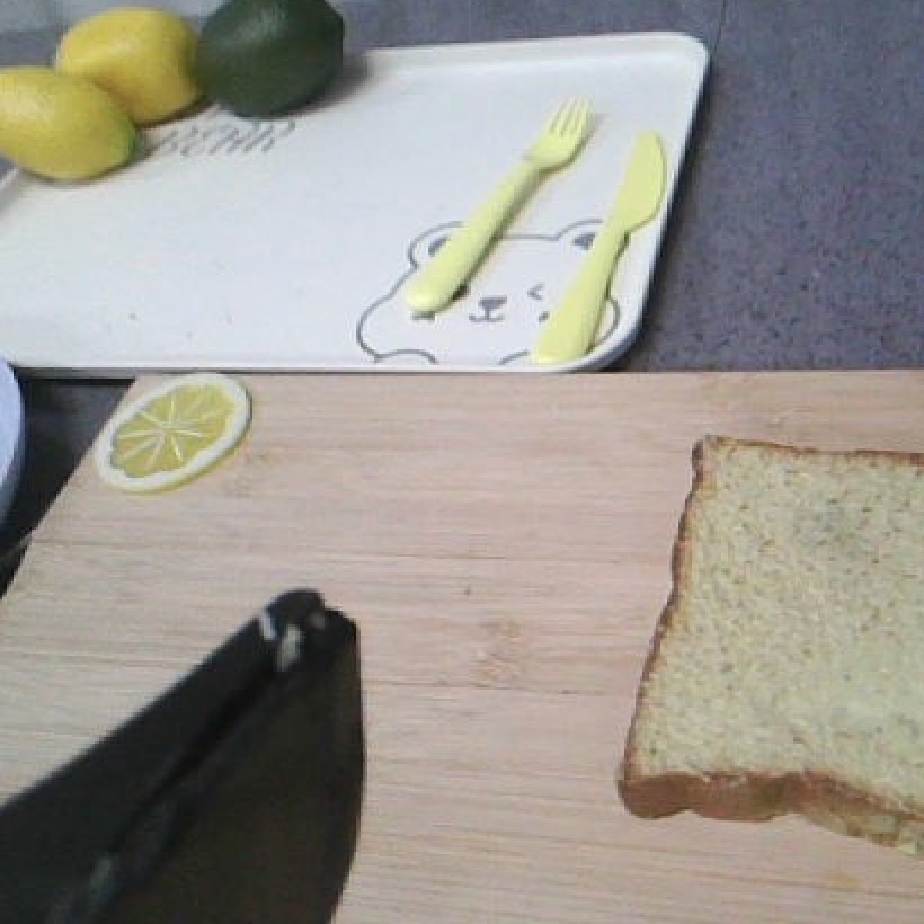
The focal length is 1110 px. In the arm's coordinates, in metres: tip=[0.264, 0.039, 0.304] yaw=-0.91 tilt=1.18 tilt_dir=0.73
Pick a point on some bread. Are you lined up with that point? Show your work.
Bread: at (900, 632)
Where the gripper would land, going straight down: below the picture
Gap right in the picture ≈ 0.040 m
Gap up in the picture ≈ 0.105 m
Picture right, in the arm's axes = (cos(yaw), sin(yaw)) = (cos(-0.91), sin(-0.91)) = (0.614, -0.790)
Picture up, in the arm's axes = (-sin(yaw), cos(yaw)) = (0.790, 0.614)
Move = gap right · picture right + gap up · picture up = 0.040 · (0.614, -0.790) + 0.105 · (0.790, 0.614) = (0.108, 0.033) m
New position = tip + move = (0.264, 0.039) + (0.108, 0.033) = (0.372, 0.072) m
Length of the move = √(0.108² + 0.033²) = 0.113 m
Lined up (within 0.02 m)? 0.113 ≥ 0.02, so no
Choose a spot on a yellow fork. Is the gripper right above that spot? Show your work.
Yellow fork: at (501, 210)
Where the gripper would land, going straight down: below the picture
Gap right in the picture ≈ -0.095 m
Gap up in the picture ≈ 0.355 m
Picture right, in the arm's axes = (cos(yaw), sin(yaw)) = (cos(-0.91), sin(-0.91)) = (0.614, -0.790)
Picture up, in the arm's axes = (-sin(yaw), cos(yaw)) = (0.790, 0.614)
Move = gap right · picture right + gap up · picture up = -0.095 · (0.614, -0.790) + 0.355 · (0.790, 0.614) = (0.222, 0.293) m
New position = tip + move = (0.264, 0.039) + (0.222, 0.293) = (0.486, 0.332) m
Length of the move = √(0.222² + 0.293²) = 0.368 m
Lined up (within 0.02 m)? 0.368 ≥ 0.02, so no
